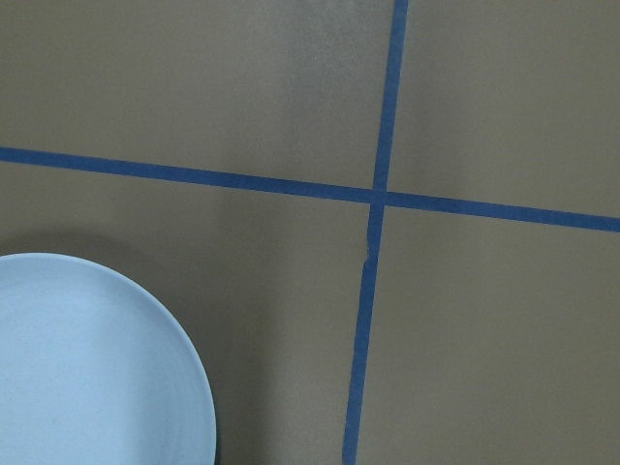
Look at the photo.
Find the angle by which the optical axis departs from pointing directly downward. 1°
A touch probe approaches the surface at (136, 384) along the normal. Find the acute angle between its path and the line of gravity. 4°
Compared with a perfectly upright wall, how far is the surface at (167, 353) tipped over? 61°
